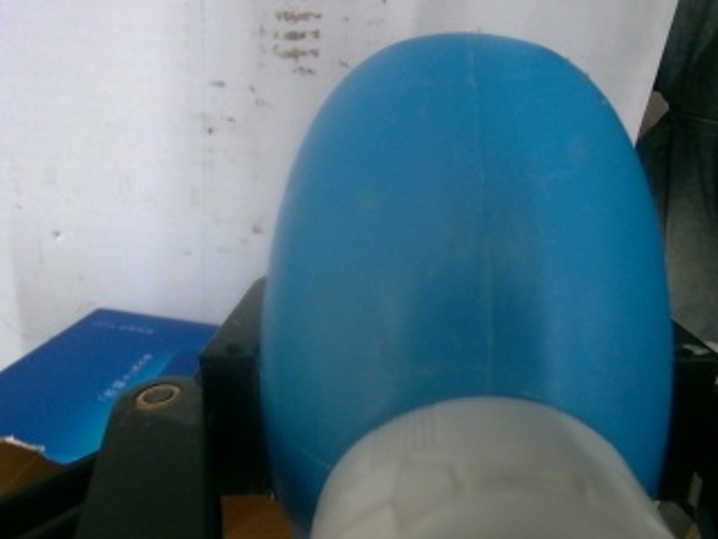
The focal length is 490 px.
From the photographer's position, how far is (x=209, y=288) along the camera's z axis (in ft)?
1.27

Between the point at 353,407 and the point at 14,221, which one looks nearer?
the point at 353,407

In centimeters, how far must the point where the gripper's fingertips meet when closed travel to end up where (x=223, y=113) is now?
27.8

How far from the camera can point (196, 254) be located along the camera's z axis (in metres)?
0.38

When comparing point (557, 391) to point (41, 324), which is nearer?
point (557, 391)

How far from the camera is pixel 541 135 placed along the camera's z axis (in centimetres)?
6.9

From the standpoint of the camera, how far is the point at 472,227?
66mm

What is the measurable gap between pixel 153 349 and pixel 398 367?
32.9 centimetres

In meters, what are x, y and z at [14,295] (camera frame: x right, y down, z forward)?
(-0.275, 0.021, 0.404)

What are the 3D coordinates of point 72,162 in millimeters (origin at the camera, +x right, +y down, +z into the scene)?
(-206, -77, 362)

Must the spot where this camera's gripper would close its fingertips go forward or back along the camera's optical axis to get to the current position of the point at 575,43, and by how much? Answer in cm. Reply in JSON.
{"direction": "forward", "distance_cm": 19.4}

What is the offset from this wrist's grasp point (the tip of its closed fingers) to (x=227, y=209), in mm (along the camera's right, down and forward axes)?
(-112, -51, 251)

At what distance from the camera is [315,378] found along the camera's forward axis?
0.07 m

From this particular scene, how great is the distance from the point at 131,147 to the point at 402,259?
0.34 metres

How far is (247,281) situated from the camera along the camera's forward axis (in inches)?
15.08

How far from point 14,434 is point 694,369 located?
0.30 m

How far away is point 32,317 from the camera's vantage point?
411 millimetres

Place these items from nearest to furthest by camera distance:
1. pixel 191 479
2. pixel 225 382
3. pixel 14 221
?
pixel 191 479
pixel 225 382
pixel 14 221

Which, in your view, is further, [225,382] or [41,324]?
[41,324]

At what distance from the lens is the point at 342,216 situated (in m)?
0.07

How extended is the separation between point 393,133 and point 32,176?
386 mm

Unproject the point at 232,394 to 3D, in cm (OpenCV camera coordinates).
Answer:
(-2.0, 2.0, 7.9)

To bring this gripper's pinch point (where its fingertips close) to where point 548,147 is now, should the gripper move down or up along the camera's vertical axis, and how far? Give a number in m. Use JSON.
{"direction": "up", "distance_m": 0.025}

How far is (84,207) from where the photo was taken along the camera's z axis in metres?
0.37

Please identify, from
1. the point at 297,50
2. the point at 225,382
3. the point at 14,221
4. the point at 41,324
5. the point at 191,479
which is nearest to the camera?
the point at 191,479

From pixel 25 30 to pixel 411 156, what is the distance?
0.38 meters

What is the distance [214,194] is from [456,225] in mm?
321
